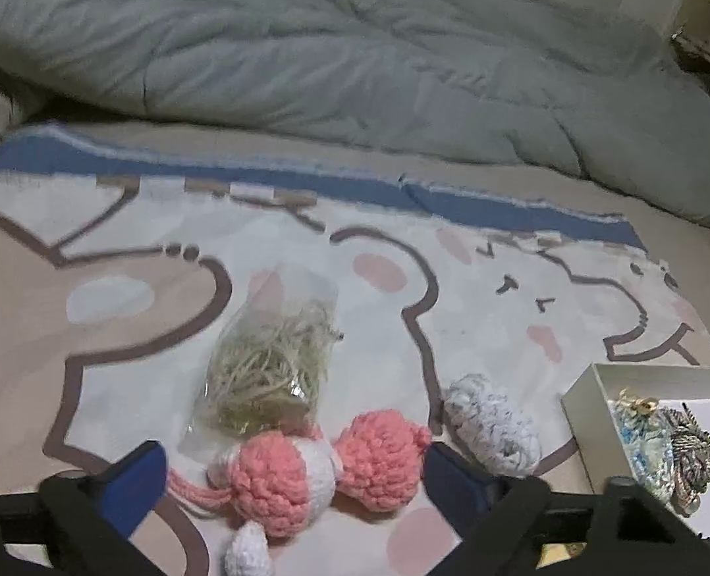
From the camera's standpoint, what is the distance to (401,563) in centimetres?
24.6

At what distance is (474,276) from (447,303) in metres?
0.06

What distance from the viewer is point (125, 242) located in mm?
357

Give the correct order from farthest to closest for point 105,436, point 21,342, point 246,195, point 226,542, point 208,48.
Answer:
point 208,48, point 246,195, point 21,342, point 105,436, point 226,542

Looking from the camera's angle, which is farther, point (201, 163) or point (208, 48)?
point (208, 48)

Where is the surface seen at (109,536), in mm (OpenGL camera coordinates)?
(-40, -41, -66)

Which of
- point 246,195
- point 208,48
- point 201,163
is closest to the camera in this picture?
point 246,195

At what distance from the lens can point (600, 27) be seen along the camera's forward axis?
36.50 inches

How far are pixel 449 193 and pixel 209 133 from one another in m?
0.30

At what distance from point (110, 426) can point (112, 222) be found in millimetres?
184

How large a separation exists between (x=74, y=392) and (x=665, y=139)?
3.696 ft

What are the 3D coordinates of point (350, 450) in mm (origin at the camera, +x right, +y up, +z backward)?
(-2, -87, -254)

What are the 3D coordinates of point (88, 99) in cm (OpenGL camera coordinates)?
(-30.1, 23.0, -48.2)

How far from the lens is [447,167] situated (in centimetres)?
65.8

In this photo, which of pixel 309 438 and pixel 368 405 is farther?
pixel 368 405

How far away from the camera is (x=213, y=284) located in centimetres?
35.5

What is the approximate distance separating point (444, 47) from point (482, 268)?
0.45 meters

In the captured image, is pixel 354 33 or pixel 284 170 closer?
pixel 284 170

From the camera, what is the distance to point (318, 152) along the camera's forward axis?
58.4 centimetres

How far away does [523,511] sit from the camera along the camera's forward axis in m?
0.08

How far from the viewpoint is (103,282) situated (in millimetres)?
327

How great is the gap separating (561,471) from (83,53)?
605mm

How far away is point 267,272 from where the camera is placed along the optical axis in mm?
378
